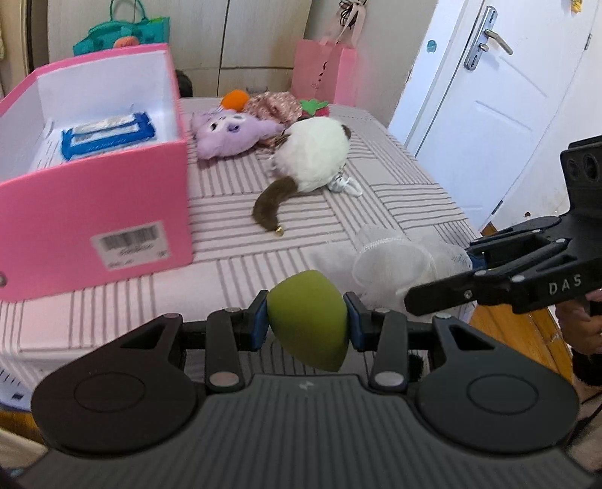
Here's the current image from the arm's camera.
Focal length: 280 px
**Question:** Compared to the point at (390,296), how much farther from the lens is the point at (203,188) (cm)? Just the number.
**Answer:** 10.2

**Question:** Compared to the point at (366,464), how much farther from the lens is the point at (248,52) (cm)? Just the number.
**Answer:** 92.0

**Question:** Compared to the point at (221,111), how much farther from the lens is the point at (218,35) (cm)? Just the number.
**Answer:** 52.0

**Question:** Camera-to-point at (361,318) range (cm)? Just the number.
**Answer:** 11.3

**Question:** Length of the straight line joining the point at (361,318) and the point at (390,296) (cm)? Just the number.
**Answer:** 6.2

